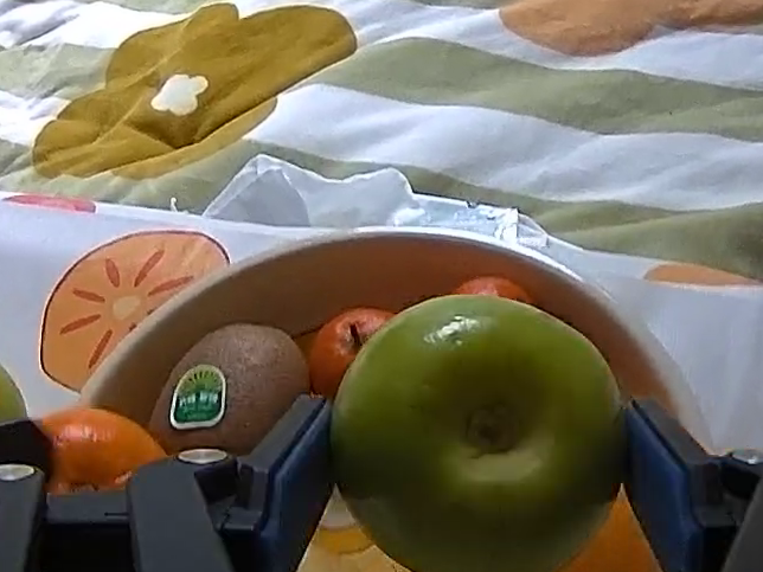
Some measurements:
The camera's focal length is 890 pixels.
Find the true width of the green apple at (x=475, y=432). 4.3 centimeters.
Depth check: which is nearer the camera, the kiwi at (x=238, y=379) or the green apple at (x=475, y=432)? The green apple.
